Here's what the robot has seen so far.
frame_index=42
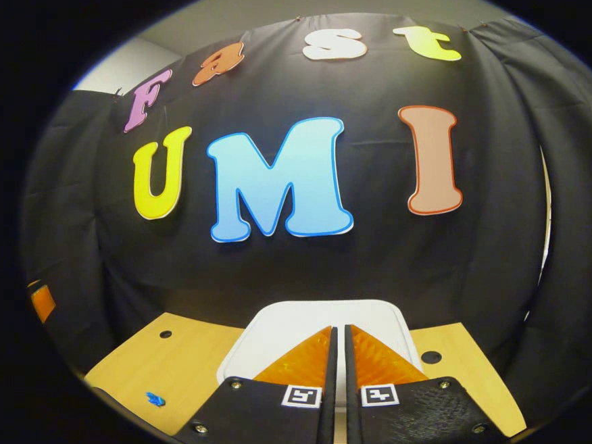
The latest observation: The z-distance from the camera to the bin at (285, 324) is 0.279 m.
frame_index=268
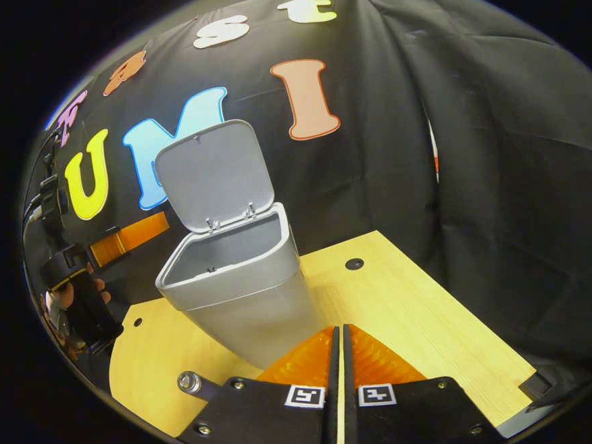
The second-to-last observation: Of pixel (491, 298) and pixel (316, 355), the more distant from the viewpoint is pixel (491, 298).
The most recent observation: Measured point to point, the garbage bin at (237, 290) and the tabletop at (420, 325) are 0.343 m apart.
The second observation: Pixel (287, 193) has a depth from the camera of 0.654 m.
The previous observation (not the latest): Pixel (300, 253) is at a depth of 0.536 m.
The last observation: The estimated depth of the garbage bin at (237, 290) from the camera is 0.242 m.
